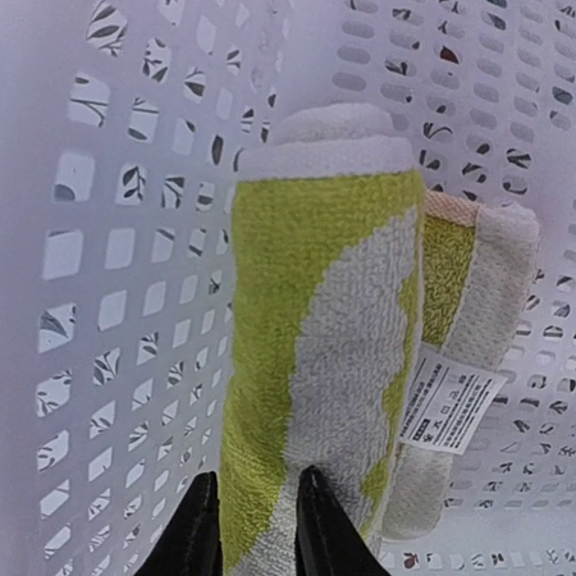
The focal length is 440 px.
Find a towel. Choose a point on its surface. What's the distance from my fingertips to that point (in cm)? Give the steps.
Where the fingertips would meet: at (257, 488), depth ≈ 9.3 cm
Towel: at (328, 211), depth ≈ 7.4 cm
Forward = object depth − fingertip depth = 7.4 − 9.3 = -1.9 cm
Right of the fingertips ≈ 1.2 cm
Down from the fingertips ≈ -6.2 cm
Distance = √(forward² + right² + down²) = √((-1.9)² + 1.2² + (-6.2)²) = 6.6 cm
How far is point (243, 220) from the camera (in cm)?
8.0
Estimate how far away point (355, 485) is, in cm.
8.2
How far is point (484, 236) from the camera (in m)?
0.10
